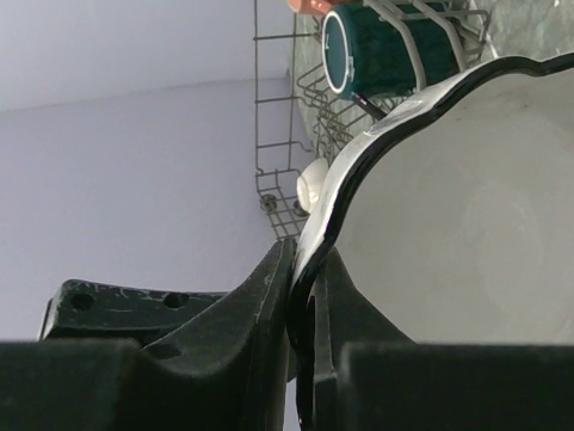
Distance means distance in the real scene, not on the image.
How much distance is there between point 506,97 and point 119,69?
819 millimetres

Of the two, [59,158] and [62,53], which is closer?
[62,53]

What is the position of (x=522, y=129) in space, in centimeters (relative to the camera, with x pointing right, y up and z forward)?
(7.1, 2.6, 15.0)

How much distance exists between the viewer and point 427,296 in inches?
6.49

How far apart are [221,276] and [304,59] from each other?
0.379 m

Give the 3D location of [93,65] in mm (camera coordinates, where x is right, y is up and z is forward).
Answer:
(-304, 239, 829)

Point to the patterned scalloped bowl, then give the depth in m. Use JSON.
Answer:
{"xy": [526, 236], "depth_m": 0.170}

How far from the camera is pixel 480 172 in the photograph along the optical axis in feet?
0.516

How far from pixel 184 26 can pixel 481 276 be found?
0.728 m

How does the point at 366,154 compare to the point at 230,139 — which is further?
the point at 230,139

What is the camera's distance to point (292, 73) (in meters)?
0.898

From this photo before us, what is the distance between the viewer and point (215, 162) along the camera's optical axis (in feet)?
3.028

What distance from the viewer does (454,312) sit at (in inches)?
6.67

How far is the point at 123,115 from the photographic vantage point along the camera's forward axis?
92.3 centimetres

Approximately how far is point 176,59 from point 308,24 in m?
0.237

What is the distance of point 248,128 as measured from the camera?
95.4cm

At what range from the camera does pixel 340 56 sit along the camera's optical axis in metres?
0.420

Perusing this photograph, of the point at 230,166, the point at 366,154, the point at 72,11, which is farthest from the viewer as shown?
the point at 230,166
